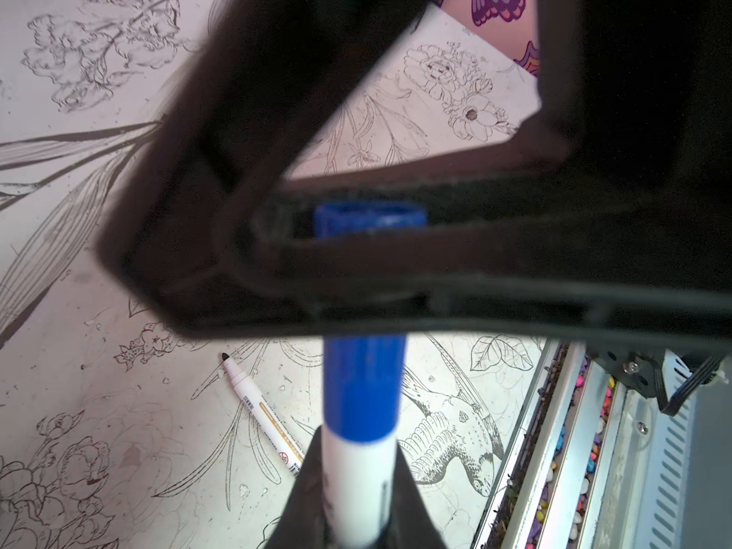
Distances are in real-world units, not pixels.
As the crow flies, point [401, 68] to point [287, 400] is 41 cm.
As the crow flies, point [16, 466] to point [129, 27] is 40 cm.
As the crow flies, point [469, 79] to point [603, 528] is 49 cm.
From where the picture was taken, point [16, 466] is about 18 cm away.
